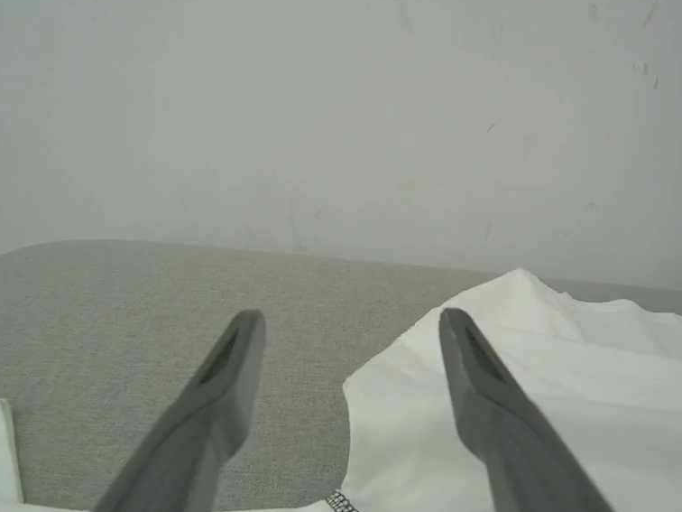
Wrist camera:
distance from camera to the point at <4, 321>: 34.1cm
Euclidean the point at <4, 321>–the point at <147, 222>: 31.4cm
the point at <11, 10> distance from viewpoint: 51.6cm
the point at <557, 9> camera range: 47.2cm
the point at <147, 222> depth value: 63.9cm
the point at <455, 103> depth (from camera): 52.8cm
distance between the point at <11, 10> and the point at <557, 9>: 61.4cm
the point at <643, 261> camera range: 60.7cm
